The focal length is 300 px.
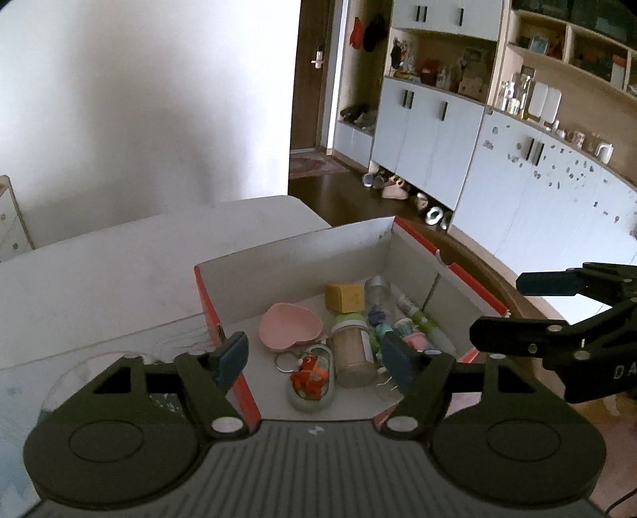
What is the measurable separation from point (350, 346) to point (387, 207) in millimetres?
2066

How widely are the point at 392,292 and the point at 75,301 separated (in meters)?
0.49

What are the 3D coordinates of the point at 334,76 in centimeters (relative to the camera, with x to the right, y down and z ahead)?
(17.7, -181.6, 244.3)

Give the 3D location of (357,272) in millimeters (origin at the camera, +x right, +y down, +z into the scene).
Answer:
(60, 10, 426)

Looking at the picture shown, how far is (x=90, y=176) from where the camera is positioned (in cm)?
86.9

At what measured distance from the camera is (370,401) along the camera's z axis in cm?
29.5

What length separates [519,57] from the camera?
121.9cm

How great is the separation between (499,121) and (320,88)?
188.6 centimetres

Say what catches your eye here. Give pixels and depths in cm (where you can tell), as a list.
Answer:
- clear jar (352, 355)
- yellow cube (344, 297): 33.4 cm
- white table (120, 271): 41.2 cm
- pink heart dish (291, 325): 34.3 cm
- green tin (309, 404): 27.3 cm
- red-and-white cardboard box (319, 247): 36.4 cm

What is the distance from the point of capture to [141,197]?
3.432ft

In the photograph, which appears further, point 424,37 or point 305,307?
point 424,37

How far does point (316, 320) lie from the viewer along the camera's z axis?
34.8 cm

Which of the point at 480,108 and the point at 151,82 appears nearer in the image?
the point at 151,82

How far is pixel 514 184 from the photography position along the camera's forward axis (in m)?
1.41

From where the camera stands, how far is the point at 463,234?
6.121 feet

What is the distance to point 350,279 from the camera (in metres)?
0.43

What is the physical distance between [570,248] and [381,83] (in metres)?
1.86

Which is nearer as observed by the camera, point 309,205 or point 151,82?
point 151,82
